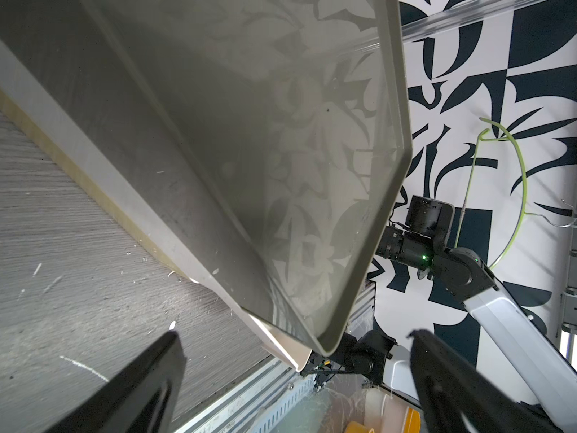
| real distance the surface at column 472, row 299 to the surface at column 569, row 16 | 65.8 centimeters |
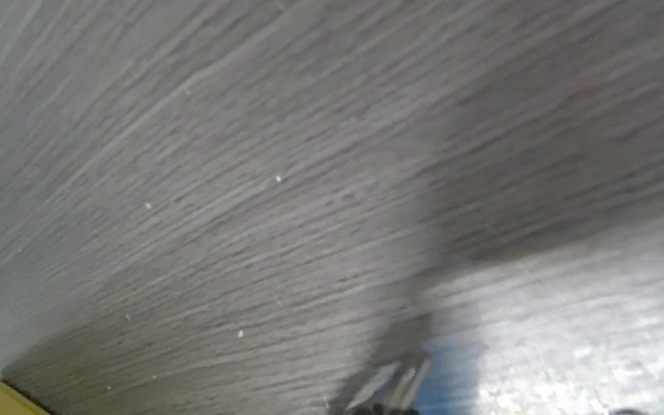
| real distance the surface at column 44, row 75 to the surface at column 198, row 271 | 7.6 centimeters |
